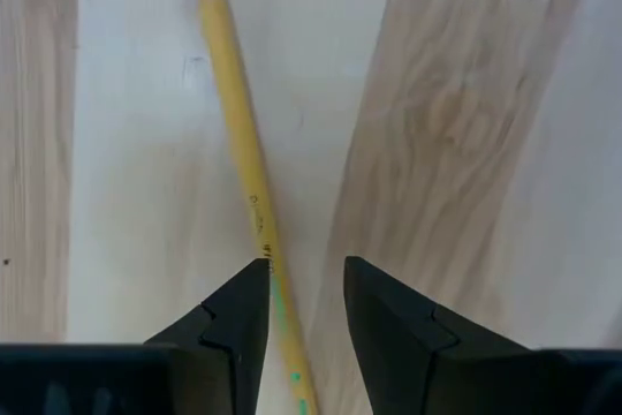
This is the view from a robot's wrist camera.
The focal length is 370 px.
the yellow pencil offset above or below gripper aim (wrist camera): Up: 6.7 centimetres.
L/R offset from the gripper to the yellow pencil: Left: 2.6 centimetres.
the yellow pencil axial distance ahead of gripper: 1.9 centimetres.
